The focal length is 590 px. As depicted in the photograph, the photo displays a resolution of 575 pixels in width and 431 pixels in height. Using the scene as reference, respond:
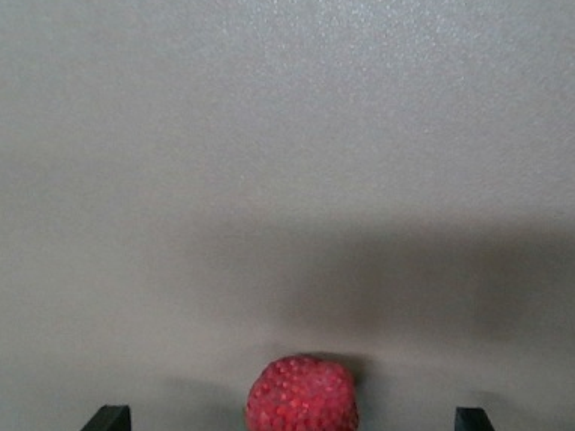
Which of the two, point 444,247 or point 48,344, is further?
point 48,344

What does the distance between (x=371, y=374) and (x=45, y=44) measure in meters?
0.136

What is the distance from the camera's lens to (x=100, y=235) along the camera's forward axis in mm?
182

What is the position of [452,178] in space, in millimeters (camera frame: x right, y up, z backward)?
(44, 10, -152)

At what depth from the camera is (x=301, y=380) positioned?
15.2cm

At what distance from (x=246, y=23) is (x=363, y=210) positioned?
0.199ft

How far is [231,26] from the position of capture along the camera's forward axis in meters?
0.162

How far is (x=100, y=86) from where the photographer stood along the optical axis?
17.5 centimetres

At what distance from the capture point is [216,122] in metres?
0.167

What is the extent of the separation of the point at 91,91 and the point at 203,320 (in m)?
0.076

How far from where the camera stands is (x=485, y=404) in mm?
159

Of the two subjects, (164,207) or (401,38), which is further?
(164,207)

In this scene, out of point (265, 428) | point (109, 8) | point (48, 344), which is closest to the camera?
point (265, 428)

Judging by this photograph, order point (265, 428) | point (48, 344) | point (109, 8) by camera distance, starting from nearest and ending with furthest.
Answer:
point (265, 428) → point (109, 8) → point (48, 344)

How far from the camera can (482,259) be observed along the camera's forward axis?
6.01 inches

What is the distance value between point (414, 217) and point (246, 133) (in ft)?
0.172

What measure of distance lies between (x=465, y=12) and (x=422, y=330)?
0.085 m

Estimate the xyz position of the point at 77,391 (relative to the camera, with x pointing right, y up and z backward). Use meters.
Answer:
(-0.067, -0.056, -0.192)

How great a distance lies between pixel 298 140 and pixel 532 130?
62 mm

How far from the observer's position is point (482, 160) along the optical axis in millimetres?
149

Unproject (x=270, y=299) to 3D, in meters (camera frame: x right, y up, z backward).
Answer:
(-0.005, -0.024, -0.170)

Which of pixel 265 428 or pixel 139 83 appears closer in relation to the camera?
pixel 265 428

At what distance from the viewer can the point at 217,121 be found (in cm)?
16.7
